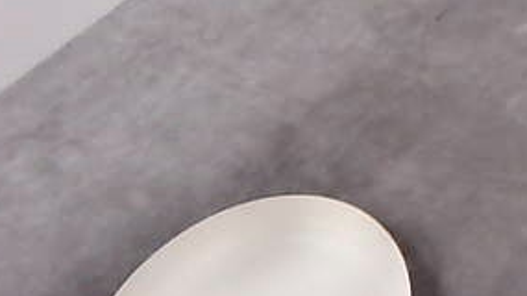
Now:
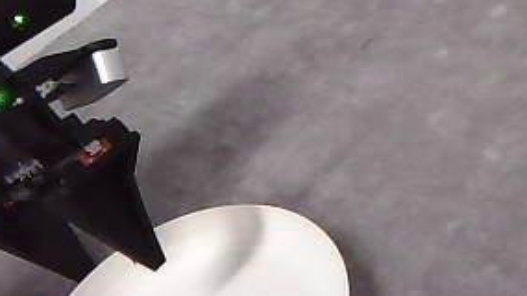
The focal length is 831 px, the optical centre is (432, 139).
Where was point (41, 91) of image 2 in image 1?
moved
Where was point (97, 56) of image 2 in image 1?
moved
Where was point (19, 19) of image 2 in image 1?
moved
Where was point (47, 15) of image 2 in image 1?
moved
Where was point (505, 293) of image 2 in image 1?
out of view
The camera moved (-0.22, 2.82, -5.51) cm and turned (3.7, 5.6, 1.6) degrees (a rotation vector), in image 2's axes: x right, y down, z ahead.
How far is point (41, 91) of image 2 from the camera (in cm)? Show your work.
In image 1: it moved, so can't triangulate
Depth by eye ≈ 49.3 cm
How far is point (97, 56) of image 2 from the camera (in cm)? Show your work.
In image 1: it moved, so can't triangulate
Depth by eye ≈ 48.5 cm
